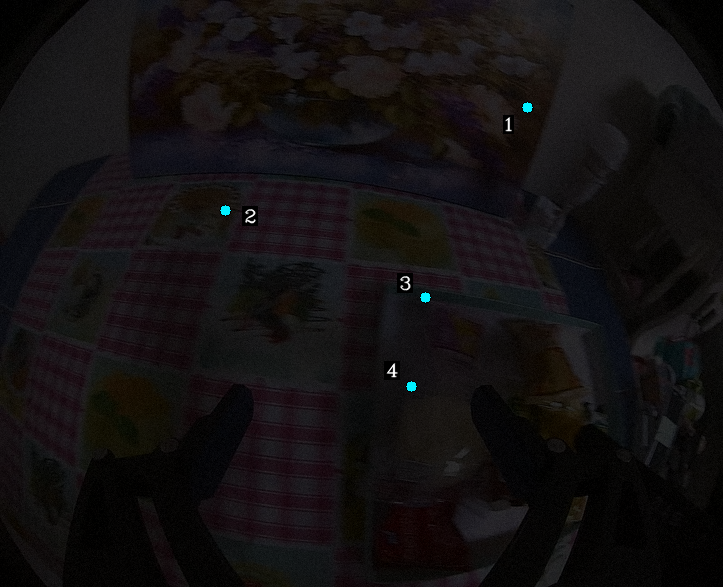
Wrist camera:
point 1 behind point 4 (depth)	4.6 cm
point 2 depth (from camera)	28.0 cm
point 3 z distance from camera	23.6 cm
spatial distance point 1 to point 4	36.9 cm
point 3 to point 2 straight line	24.1 cm
